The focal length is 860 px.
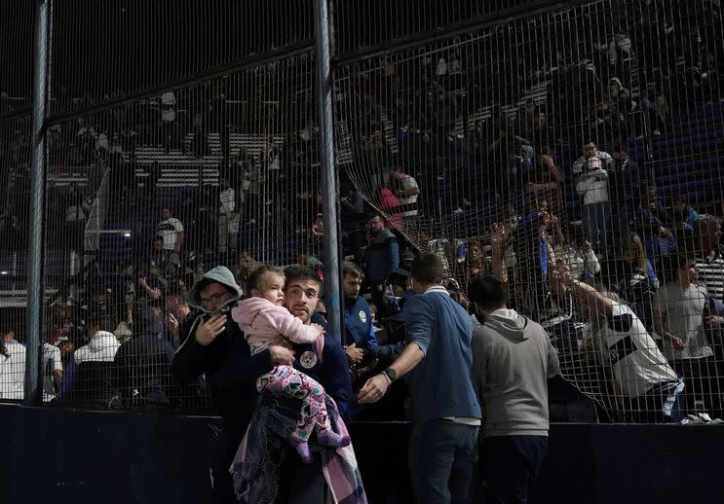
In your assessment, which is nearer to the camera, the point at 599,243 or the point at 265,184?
the point at 599,243

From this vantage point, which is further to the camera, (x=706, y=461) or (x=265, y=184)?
(x=265, y=184)

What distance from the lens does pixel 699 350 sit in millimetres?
4354

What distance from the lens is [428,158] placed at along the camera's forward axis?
5.19 meters

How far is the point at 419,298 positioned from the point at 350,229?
1.02 meters

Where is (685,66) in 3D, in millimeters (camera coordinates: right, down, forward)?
(1683, -966, 4492)

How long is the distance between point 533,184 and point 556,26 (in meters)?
0.92

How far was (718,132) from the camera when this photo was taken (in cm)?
438

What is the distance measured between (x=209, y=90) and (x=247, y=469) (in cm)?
316

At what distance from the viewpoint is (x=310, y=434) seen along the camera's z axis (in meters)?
4.03

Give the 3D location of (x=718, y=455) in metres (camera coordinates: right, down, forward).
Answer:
(1.76, 1.01, 4.24)

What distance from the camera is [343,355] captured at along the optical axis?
434cm

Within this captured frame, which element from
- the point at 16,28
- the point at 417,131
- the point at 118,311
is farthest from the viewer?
the point at 16,28

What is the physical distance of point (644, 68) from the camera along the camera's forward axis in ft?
14.9

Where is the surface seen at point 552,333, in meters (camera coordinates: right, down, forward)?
(1.08, 0.46, 4.91)

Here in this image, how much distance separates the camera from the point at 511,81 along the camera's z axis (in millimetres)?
4997

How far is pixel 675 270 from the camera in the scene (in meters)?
4.45

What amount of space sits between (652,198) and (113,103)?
14.1 feet

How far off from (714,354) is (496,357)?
3.66 feet

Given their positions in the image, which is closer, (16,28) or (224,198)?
(224,198)

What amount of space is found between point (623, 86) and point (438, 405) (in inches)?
77.6

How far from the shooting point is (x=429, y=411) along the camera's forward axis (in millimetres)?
4611

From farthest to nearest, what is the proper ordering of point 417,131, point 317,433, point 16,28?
point 16,28 → point 417,131 → point 317,433
